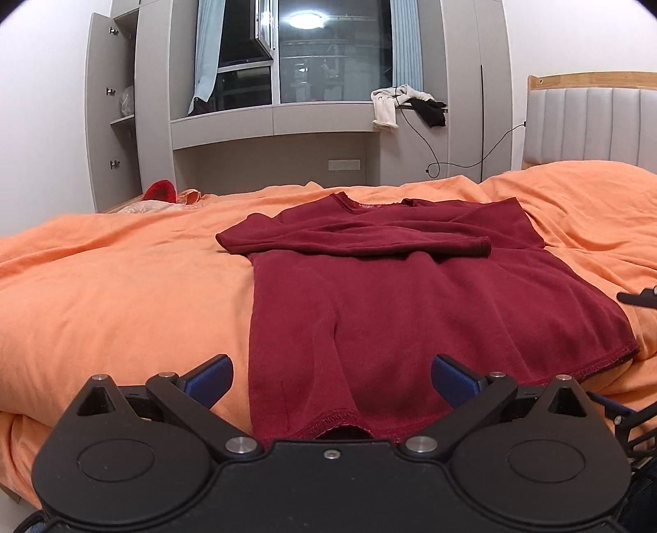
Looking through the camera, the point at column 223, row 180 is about 93.8 in away.
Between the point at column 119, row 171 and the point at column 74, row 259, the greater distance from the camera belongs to the point at column 119, row 171.
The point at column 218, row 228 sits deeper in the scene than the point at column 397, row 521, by 20.4 in.
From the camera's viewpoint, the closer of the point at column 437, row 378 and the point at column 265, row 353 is the point at column 437, row 378.
